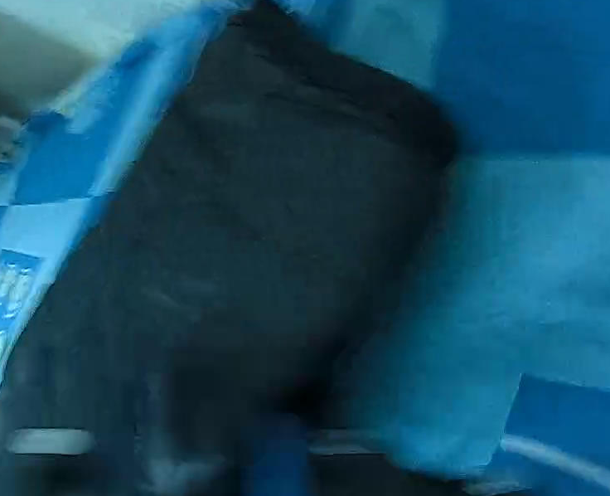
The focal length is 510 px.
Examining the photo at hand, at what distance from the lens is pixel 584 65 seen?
0.101 meters

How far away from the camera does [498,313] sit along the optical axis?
0.104 m

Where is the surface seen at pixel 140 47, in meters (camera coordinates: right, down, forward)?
(-0.115, -0.145, 0.335)

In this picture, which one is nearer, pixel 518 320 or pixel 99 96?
pixel 518 320

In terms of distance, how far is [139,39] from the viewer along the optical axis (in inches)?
13.57

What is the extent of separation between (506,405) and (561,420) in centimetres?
1.3

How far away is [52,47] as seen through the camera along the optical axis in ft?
1.292

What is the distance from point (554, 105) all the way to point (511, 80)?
0.016 meters

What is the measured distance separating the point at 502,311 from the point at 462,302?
10 mm

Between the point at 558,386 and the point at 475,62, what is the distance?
8.4 cm

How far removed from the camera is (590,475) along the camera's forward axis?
0.077m

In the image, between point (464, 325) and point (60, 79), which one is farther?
point (60, 79)

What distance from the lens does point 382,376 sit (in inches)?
4.65

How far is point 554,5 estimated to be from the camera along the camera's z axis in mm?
111

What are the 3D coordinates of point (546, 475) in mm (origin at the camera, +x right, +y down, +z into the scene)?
(48, 43, 83)

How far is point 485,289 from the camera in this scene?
0.352ft

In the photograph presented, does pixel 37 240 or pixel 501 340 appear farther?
pixel 37 240

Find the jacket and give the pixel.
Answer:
(242, 223)
